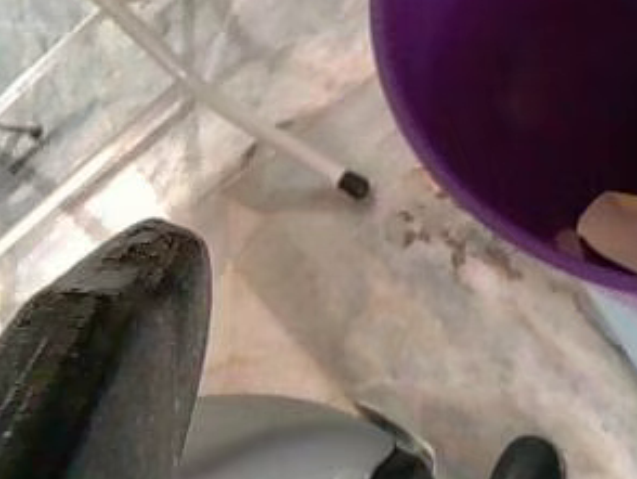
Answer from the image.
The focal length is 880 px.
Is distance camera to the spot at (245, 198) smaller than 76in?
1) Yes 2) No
1)

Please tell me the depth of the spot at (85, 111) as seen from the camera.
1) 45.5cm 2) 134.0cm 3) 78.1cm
2)

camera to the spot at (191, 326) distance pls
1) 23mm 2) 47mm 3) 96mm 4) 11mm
3)

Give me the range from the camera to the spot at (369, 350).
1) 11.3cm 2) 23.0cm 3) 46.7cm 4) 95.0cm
4)

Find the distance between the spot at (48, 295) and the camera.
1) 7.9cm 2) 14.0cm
1)

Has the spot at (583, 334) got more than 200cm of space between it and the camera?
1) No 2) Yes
1)

